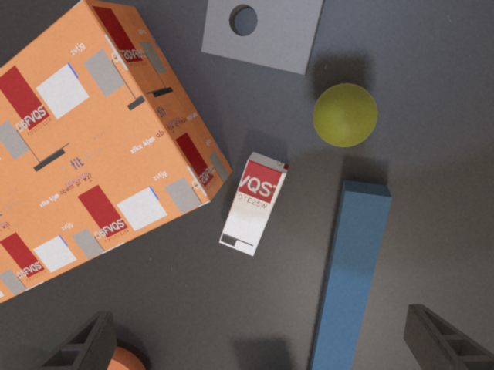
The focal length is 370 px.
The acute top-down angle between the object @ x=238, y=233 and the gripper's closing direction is 71°.
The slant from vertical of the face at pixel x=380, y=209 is 90°.
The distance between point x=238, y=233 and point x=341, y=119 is 118 mm.
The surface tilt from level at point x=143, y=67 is 90°.
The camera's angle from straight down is 24°.
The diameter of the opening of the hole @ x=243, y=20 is 19 mm.
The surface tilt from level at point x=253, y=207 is 0°.
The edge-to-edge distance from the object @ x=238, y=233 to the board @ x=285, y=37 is 64 mm.
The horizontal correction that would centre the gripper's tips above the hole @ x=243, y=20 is 101 mm.
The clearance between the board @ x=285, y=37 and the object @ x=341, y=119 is 17 mm.
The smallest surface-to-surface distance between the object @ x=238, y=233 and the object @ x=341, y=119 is 36 mm.
